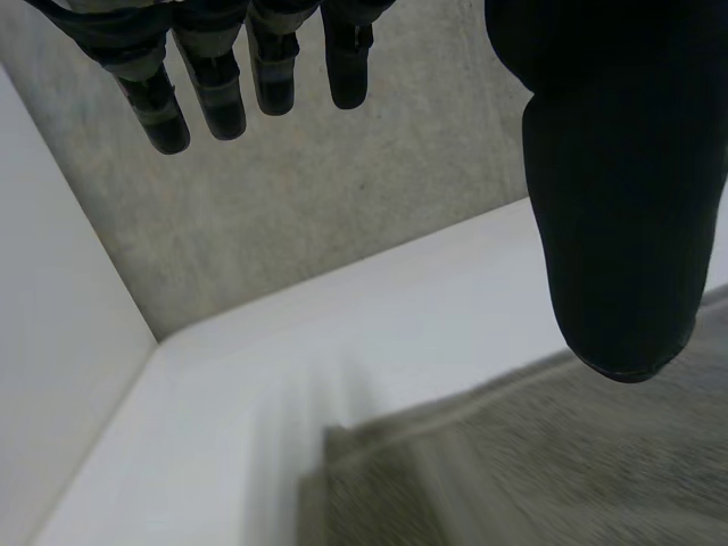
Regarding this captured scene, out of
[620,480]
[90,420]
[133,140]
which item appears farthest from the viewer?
[133,140]

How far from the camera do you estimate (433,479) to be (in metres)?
0.244

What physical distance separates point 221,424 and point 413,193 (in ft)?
1.372

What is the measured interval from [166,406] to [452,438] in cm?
30.0

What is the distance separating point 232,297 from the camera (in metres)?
0.653

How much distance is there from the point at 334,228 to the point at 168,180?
232 millimetres

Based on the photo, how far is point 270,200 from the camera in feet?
2.040

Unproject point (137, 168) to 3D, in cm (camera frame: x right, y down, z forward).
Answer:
(-30.0, -14.2, 58.3)

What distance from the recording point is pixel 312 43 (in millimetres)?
571

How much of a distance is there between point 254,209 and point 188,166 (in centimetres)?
10.2

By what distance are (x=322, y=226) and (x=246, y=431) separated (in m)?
0.357

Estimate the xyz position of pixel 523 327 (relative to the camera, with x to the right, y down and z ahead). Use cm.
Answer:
(12.5, 4.0, 35.1)

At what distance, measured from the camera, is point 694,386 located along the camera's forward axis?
0.243m

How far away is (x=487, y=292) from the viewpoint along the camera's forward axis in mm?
427

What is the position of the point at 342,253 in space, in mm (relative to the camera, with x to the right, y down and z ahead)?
(-33, -35, 659)

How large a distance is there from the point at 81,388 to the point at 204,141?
0.332 m

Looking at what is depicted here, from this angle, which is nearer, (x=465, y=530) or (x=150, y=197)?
(x=465, y=530)

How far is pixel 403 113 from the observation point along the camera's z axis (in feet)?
2.019

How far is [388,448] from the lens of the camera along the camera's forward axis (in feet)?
0.910

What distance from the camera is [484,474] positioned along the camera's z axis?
237 millimetres

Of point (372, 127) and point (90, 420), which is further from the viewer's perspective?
point (372, 127)

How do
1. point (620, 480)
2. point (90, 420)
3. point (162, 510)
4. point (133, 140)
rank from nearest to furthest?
point (620, 480)
point (162, 510)
point (90, 420)
point (133, 140)
